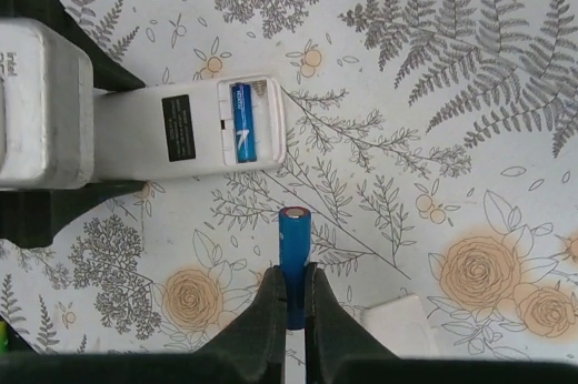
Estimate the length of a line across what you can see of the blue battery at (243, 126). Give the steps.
Real size ≈ 4.5 cm
Endpoints: (240, 83), (246, 160)
Size in the image = √((246 - 240)² + (160 - 83)²) = 77 px
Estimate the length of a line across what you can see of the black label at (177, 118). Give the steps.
Real size ≈ 3.6 cm
Endpoints: (175, 96), (182, 159)
Size in the image = √((182 - 175)² + (159 - 96)²) = 63 px
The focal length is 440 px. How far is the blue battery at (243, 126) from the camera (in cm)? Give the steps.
Depth = focal length · real size / size in the image = 440 · 4.5 / 77 = 25.7 cm
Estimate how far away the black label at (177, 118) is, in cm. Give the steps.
Depth = focal length · real size / size in the image = 440 · 3.6 / 63 = 25.1 cm
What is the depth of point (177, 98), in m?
0.25
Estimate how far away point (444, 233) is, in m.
0.24
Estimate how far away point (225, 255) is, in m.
0.27
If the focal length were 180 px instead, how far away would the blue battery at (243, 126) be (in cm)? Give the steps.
Depth = focal length · real size / size in the image = 180 · 4.5 / 77 = 10.5 cm
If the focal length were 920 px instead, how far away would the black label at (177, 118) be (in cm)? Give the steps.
Depth = focal length · real size / size in the image = 920 · 3.6 / 63 = 52.6 cm
